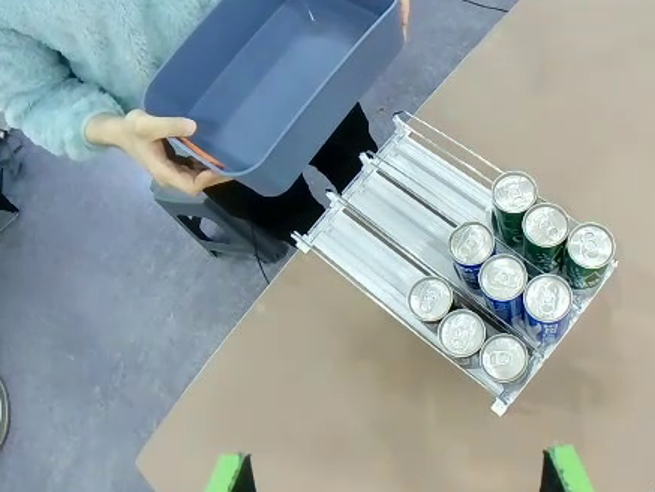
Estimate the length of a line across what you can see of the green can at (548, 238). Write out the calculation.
Actual size: about 4.5 cm
Edge pixels: (524, 230), (564, 243)
Size in pixels = sqrt((564 - 524)^2 + (243 - 230)^2) = 42 px
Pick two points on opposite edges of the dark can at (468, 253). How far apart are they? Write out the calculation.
Actual size: about 4.4 cm
Edge pixels: (448, 245), (486, 260)
Size in pixels = sqrt((486 - 448)^2 + (260 - 245)^2) = 41 px
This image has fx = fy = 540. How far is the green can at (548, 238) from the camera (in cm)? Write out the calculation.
Depth = focal length * actual size / size in pixels = 540 * 4.5 / 42 = 57.9 cm
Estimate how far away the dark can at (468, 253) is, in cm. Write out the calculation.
Depth = focal length * actual size / size in pixels = 540 * 4.4 / 41 = 58.0 cm
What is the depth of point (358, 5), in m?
0.607
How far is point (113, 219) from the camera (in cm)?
202.7
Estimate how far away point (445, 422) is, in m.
0.676
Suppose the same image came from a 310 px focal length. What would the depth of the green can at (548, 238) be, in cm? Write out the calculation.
Depth = focal length * actual size / size in pixels = 310 * 4.5 / 42 = 33.2 cm
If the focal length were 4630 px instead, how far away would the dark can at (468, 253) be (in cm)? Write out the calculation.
Depth = focal length * actual size / size in pixels = 4630 * 4.4 / 41 = 496.9 cm
